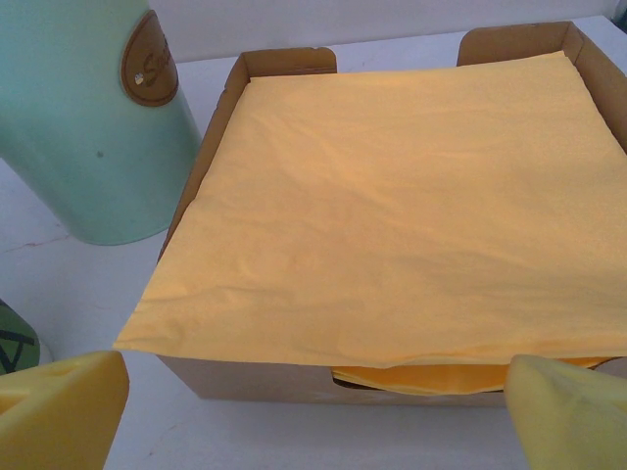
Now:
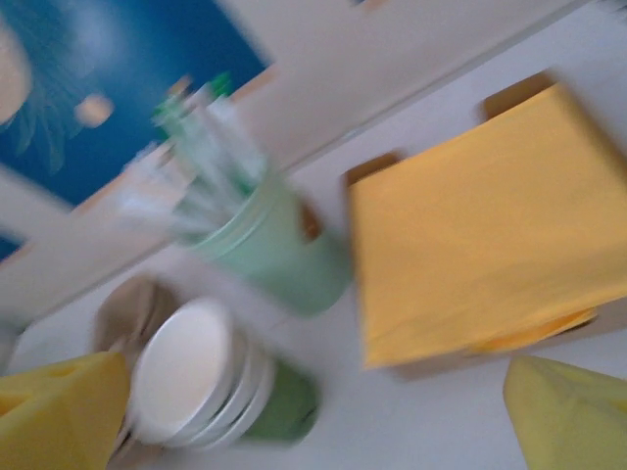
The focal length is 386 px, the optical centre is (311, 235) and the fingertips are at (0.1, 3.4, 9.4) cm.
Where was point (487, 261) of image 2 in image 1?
[417, 234]
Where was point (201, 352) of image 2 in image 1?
out of view
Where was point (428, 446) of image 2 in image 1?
out of view
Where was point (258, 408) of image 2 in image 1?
out of view
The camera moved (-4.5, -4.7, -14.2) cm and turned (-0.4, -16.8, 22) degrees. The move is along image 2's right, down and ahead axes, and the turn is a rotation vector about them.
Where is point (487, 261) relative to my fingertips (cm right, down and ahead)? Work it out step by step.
In image 1: (417, 234)
Lens distortion: small
With the camera's turn undone = (417, 234) rotated by (0.4, 16.8, -22) degrees = (540, 162)
Parallax in y = 162 - 261 = -99 px
Pixels from centre = 162 - 235 = -73 px
Depth = (focal length * move down - pixels from centre * move ahead) / parallax = (386 * (-4.7) - (-73) * (-14.2)) / (-99) = (-1814.2 - 1036.6) / (-99) = -2850.8 / (-99) = 28.8 cm
Right of the camera = (x - centre x) * depth / focal length = (487 - 311) * 28.8 / 386 = 13.1 cm
Down from the camera = (y - centre y) * depth / focal length = (261 - 235) * 28.8 / 386 = 1.9 cm
Offset = (right, down, depth) - fingertips = (13.1, 1.9, 28.8) - (0.1, 3.4, 9.4) = (13.0, -1.5, 19.4) cm
Between the fingers? no
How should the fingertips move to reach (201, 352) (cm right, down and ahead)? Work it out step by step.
In image 1: out of view, so can't triangulate
Estimated depth: about 26.1 cm
Right of the camera = (x - centre x) * depth / focal length = (201 - 311) * 26.1 / 386 = -7.4 cm
Down from the camera = (y - centre y) * depth / focal length = (352 - 235) * 26.1 / 386 = 7.9 cm
Offset = (right, down, depth) - fingertips = (-7.4, 7.9, 26.1) - (0.1, 3.4, 9.4) = (-7.5, 4.5, 16.7) cm
Between the fingers? no
